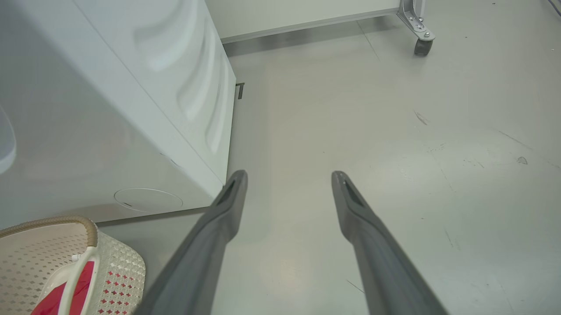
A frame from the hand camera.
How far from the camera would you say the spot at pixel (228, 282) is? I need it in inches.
approximately 13.7 inches

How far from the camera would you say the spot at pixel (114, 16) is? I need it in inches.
approximately 8.4 inches

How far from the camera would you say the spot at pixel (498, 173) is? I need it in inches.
approximately 14.6 inches

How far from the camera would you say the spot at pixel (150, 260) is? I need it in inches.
approximately 15.4 inches

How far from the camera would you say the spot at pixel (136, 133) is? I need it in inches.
approximately 9.2 inches

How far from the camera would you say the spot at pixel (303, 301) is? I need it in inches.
approximately 12.4 inches

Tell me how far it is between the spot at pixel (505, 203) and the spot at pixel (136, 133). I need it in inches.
approximately 21.7 inches

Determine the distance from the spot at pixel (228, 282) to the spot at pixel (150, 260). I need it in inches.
approximately 6.4 inches

